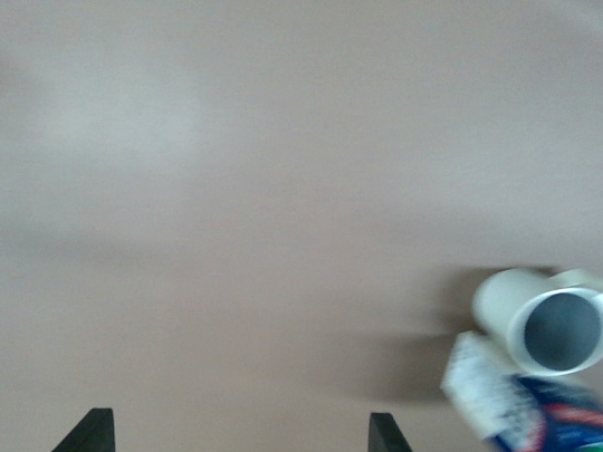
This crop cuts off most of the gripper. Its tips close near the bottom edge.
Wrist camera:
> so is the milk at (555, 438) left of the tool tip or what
no
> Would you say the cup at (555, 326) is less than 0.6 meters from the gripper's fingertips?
yes
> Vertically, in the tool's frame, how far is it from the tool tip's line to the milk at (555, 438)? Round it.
Offset is 0.08 meters down.
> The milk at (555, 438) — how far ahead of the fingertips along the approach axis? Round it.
I'd say 0.16 meters.
